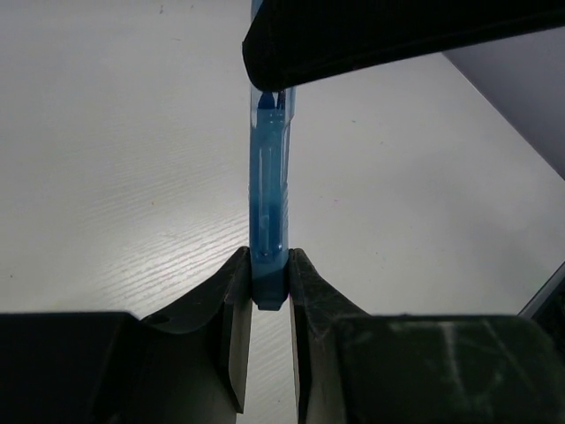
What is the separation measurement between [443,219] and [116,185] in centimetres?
33.6

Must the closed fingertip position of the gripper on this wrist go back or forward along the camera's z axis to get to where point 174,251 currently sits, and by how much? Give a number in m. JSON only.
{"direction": "forward", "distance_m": 0.119}

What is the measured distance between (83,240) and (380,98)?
398 mm

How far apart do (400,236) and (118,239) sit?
0.859 feet

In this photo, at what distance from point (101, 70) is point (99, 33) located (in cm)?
5.7

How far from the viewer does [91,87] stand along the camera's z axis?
1.052 ft

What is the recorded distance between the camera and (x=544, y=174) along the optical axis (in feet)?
1.690

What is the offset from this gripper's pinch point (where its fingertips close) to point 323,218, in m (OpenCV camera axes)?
(0.043, -0.015, 0.184)

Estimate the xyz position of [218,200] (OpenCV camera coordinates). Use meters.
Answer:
(-0.058, -0.014, 0.304)

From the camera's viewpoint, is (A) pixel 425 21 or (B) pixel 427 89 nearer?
(A) pixel 425 21

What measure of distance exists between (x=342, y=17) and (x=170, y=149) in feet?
0.877

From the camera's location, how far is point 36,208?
0.250m

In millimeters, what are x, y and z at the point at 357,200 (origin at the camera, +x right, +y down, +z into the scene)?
(75, -18, 360)

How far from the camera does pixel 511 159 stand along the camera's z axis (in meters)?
0.505

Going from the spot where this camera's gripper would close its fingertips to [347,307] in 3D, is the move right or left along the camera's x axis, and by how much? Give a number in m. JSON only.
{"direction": "right", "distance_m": 0.020}

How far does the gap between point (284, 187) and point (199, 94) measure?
0.289m

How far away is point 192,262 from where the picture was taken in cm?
26.8

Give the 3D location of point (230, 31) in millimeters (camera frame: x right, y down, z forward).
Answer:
(-69, -236, 435)

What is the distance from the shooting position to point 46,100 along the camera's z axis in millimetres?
298

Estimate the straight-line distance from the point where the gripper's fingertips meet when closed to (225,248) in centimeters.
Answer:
14.1

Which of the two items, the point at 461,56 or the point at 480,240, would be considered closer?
the point at 480,240

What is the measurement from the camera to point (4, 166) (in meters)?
0.257

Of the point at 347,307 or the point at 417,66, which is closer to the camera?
the point at 347,307

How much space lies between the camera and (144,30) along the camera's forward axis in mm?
384

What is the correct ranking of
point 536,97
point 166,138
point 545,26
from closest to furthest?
1. point 545,26
2. point 166,138
3. point 536,97

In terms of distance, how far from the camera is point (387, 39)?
7.4 cm

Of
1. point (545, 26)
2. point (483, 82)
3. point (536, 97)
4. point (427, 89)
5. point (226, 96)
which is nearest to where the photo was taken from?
point (545, 26)
